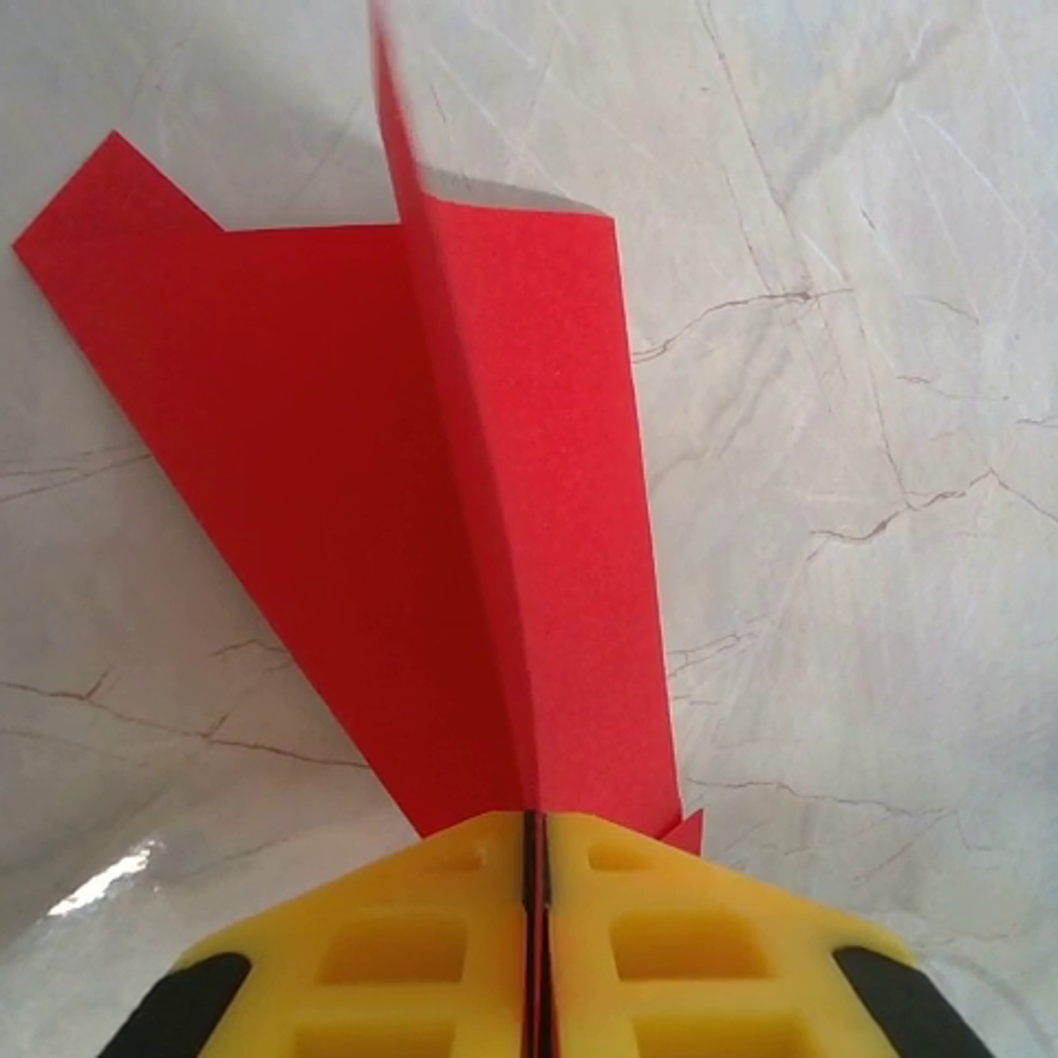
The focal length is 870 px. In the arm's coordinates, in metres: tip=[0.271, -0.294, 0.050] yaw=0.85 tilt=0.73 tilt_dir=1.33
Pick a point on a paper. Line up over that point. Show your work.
Paper: pixel (389, 408)
Spot straight below the gripper: (391, 766)
Gap right in the image ≈ 0.000 m
Gap up in the image ≈ 0.048 m
Image right, in the arm's axes = (cos(yaw), sin(yaw)) = (cos(0.85), sin(0.85)) = (0.660, 0.751)
Image up, in the arm's axes = (-sin(yaw), cos(yaw)) = (-0.751, 0.660)
Move = gap right × image right + gap up × image up = 0.000 × (0.660, 0.751) + 0.048 × (-0.751, 0.660) = (-0.036, 0.032) m
Target = tip + move = (0.271, -0.294) + (-0.036, 0.032) = (0.235, -0.262) m
Length of the move = √((-0.036)² + 0.032²) = 0.048 m
Lined up to begin with (within 0.02 m)? 0.048 ≥ 0.02, so no
